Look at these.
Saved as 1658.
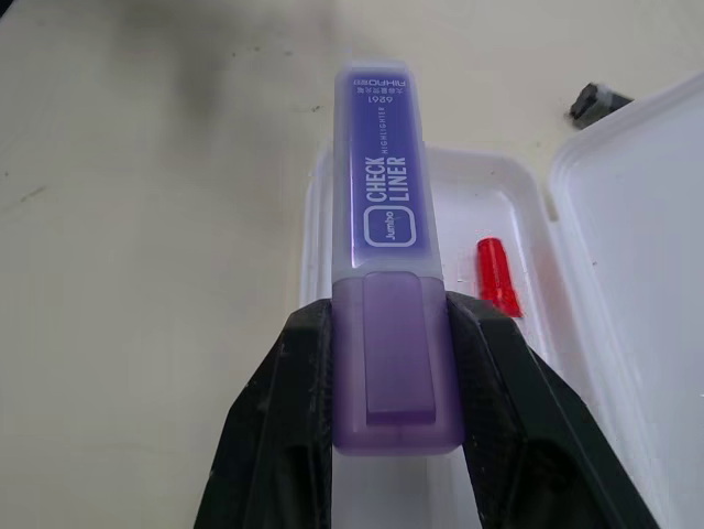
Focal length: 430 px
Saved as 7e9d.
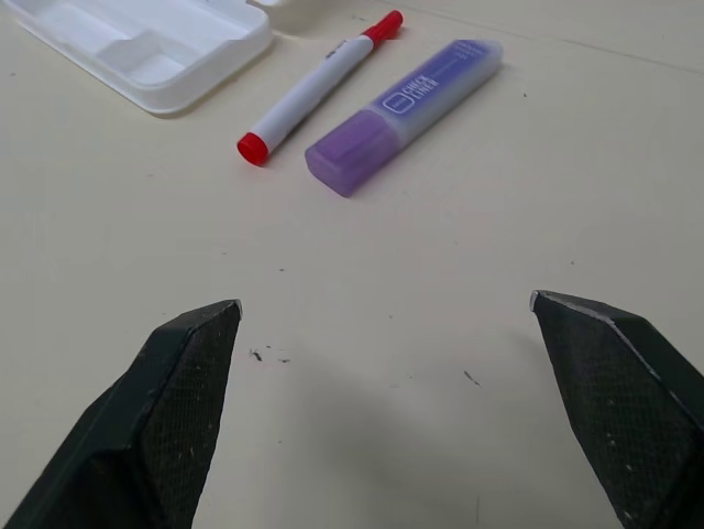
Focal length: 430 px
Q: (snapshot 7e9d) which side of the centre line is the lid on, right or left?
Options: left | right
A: left
